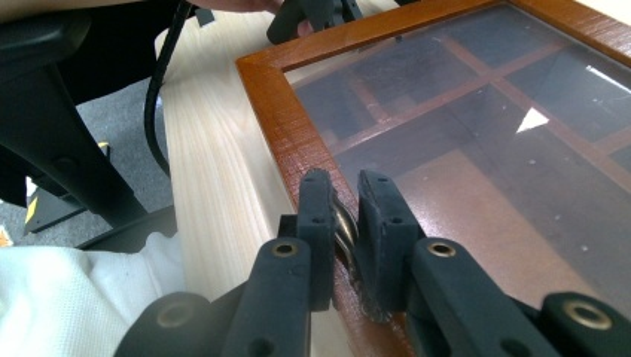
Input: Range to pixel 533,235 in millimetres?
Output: About 148 mm
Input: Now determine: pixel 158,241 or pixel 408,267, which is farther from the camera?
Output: Pixel 158,241
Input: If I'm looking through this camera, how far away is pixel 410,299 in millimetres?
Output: About 79 mm
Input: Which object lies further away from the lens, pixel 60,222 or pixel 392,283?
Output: Pixel 60,222
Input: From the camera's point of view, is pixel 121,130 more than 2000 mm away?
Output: No
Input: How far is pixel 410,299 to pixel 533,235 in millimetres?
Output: About 104 mm
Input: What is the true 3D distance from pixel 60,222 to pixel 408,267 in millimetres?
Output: About 1529 mm
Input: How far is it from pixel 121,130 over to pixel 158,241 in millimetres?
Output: About 1386 mm
